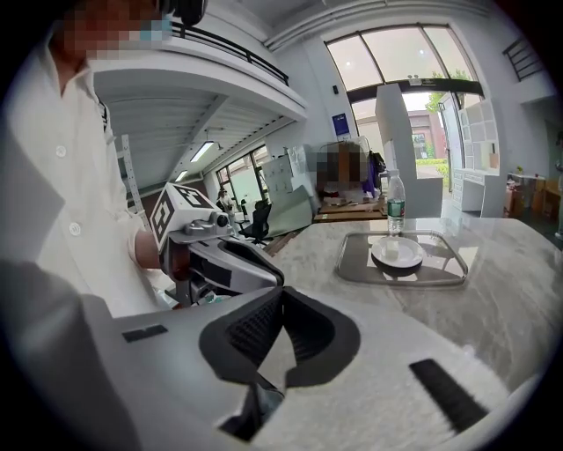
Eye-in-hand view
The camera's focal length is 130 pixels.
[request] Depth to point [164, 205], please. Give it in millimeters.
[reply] About 132 millimeters
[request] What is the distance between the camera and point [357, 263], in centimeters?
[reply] About 34.6 centimeters
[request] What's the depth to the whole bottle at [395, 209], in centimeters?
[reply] About 39.3 centimeters
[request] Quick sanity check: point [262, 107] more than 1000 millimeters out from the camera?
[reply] Yep
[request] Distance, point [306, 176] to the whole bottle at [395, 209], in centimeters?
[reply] About 264.0 centimeters
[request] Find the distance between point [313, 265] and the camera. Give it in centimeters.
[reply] About 40.1 centimeters
